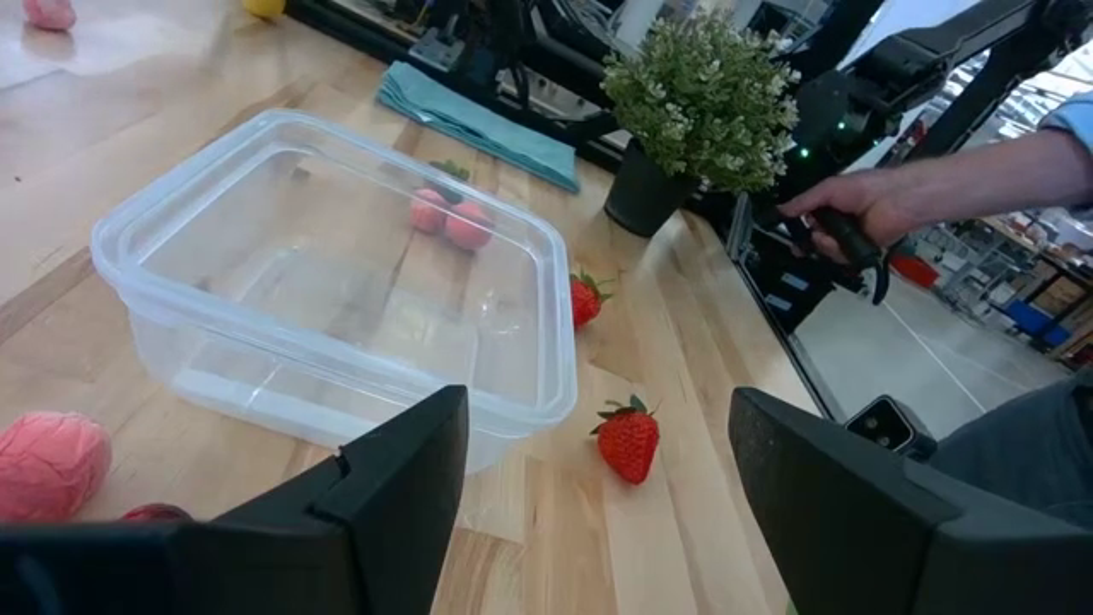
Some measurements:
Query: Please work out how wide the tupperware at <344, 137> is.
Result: about 0.175 m
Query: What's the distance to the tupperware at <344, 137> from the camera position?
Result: about 0.310 m
